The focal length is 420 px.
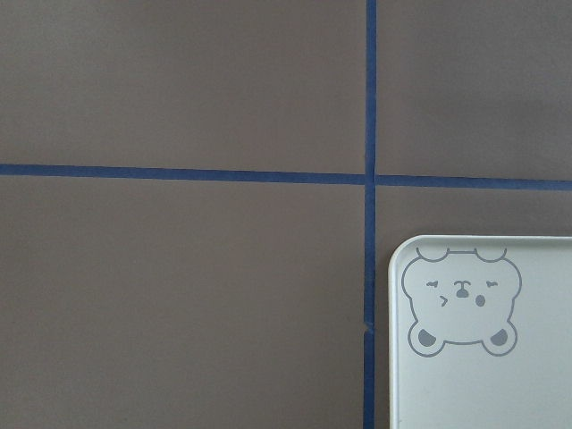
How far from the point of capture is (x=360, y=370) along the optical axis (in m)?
0.375

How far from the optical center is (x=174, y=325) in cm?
37.0

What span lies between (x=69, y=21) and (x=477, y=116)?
39.4 centimetres

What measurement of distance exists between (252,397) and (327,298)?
0.110 meters

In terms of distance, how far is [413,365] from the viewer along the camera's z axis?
0.375m

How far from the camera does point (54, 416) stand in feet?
1.180

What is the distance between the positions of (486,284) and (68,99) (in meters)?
0.421

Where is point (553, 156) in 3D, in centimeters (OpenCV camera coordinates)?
(25.7, -5.8, 39.8)

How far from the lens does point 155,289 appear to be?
14.64 inches

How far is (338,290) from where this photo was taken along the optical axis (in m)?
0.379

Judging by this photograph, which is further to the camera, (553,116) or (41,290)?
(553,116)

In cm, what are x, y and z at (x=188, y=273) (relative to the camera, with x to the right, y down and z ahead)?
(-8.8, 5.1, 37.4)

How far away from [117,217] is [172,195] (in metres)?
0.052

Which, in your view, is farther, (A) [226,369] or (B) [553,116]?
(B) [553,116]

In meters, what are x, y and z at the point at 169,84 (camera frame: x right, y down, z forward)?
(-0.108, -0.123, 0.385)

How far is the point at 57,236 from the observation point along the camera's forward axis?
1.217 feet

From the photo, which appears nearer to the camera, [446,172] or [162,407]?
[162,407]

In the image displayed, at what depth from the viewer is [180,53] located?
1.272 feet

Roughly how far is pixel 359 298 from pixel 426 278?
64mm

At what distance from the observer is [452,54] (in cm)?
40.0

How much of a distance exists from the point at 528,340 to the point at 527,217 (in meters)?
0.114
